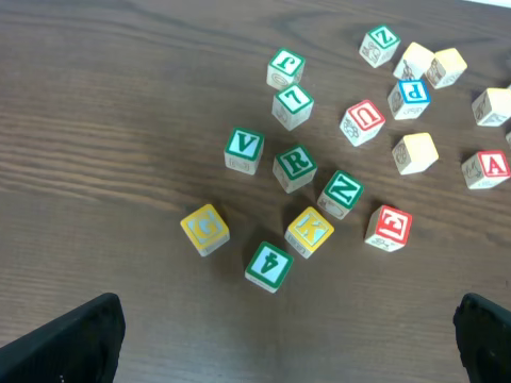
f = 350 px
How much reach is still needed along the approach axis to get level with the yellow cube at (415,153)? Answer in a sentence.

The axial distance from the jaws to the yellow cube at (415,153) is 25.0cm.

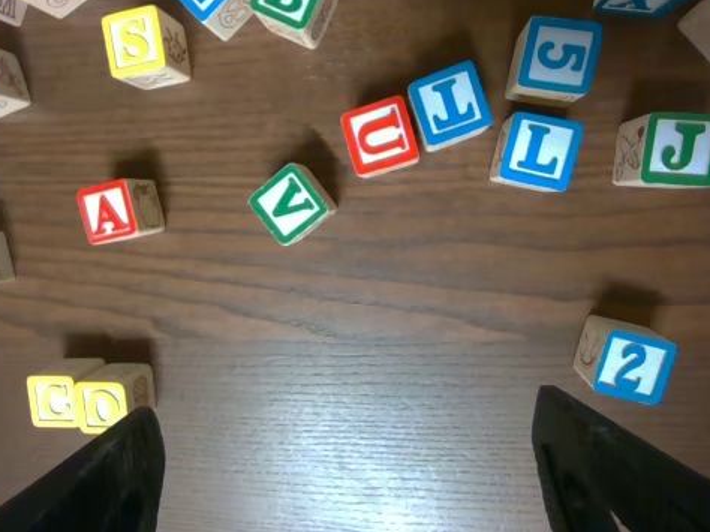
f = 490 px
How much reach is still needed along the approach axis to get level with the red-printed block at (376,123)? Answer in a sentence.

The axial distance from the jaws to the red-printed block at (376,123) is 15.6cm.

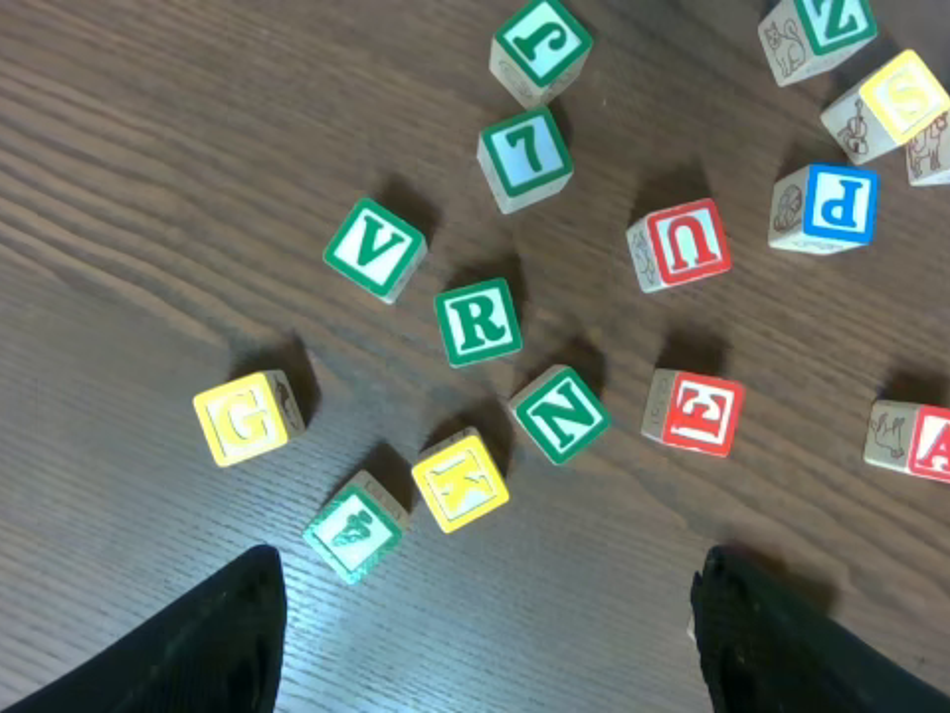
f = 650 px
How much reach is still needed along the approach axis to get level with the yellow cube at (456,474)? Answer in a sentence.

The axial distance from the jaws to the yellow cube at (456,474) is 13.8cm.

